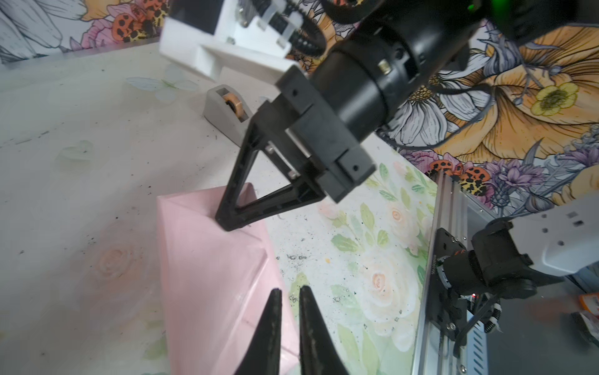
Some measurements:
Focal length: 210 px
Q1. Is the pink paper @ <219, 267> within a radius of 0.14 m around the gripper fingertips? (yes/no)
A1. yes

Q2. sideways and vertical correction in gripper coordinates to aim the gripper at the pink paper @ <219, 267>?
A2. 0.047 m to the left and 0.024 m down

